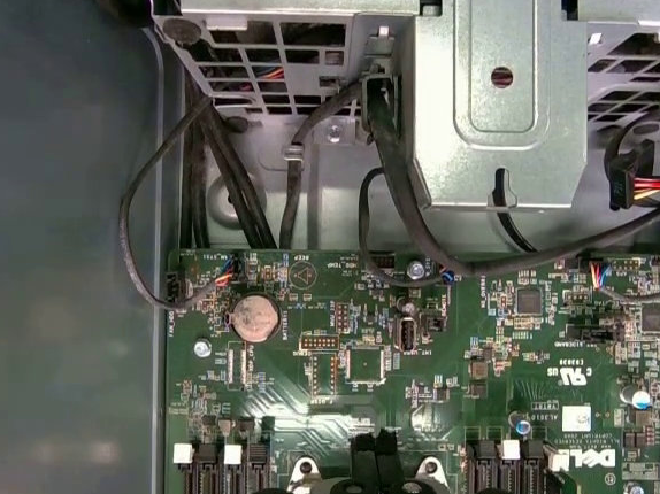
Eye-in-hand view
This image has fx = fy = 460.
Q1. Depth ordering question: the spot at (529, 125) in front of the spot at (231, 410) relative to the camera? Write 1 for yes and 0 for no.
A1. 1

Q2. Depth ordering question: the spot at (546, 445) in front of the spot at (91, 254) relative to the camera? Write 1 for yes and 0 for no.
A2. 0

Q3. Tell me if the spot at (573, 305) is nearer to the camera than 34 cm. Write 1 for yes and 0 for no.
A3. 1

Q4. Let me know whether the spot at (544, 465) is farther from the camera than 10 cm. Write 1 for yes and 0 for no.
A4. 1

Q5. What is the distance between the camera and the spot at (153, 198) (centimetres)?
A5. 19.3 cm

